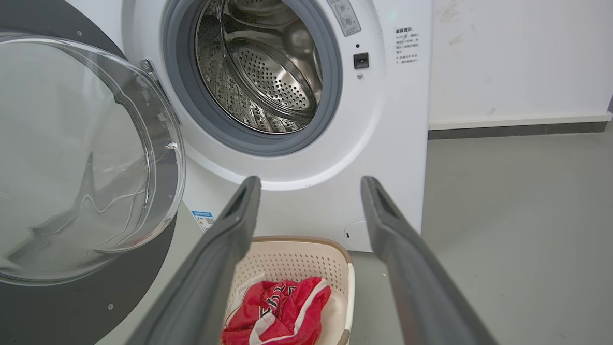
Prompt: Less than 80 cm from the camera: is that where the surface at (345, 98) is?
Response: Yes

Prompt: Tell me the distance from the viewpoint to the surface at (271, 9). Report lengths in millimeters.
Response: 708 mm

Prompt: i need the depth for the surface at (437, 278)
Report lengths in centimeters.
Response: 7 cm

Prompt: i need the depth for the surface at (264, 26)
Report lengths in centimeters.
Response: 76 cm

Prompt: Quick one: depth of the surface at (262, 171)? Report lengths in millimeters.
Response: 585 mm

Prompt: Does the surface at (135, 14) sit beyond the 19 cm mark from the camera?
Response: Yes

